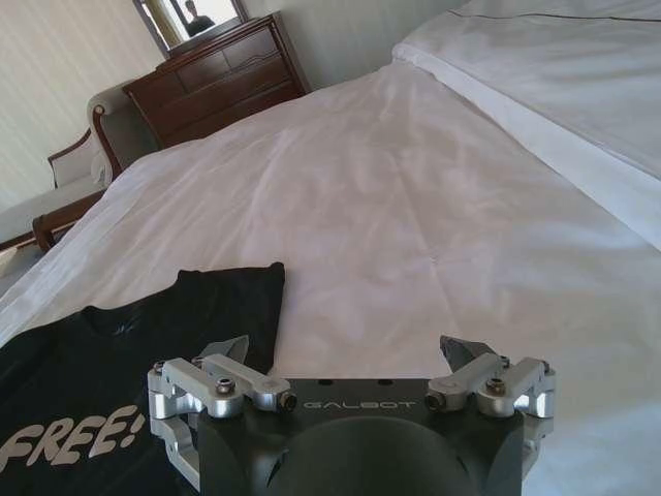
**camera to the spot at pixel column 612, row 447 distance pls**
Its depth is about 8.9 inches.

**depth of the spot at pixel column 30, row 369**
Depth: 20.6 inches.

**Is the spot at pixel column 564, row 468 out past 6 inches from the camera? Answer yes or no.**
Yes.

